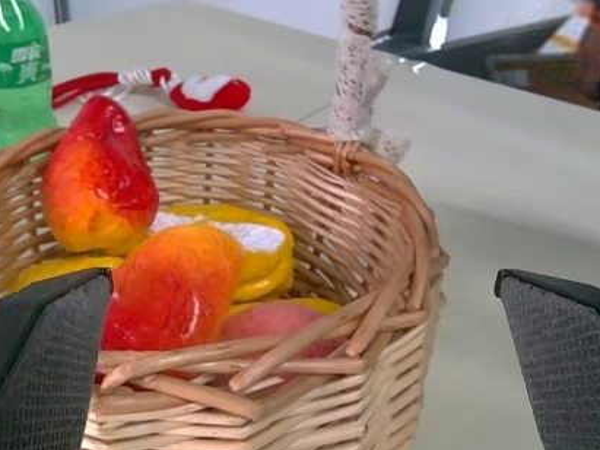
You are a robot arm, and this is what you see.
The spot at pixel (162, 123) or the spot at pixel (556, 310): which one is farther away from the camera? -> the spot at pixel (162, 123)
Find the difference in distance from the camera, the spot at pixel (38, 84) versus the spot at pixel (243, 357). [centimeters] -> approx. 23.7 cm
distance the spot at pixel (162, 123) and the spot at pixel (38, 84)
[centimeters] -> approx. 15.1 cm
Quick one: the spot at pixel (247, 222) or the spot at pixel (406, 398), which is farther out from the camera? -> the spot at pixel (247, 222)
Compute the depth of the spot at pixel (224, 157) in camera coordinates. [centimeters] -> approx. 30.2 cm
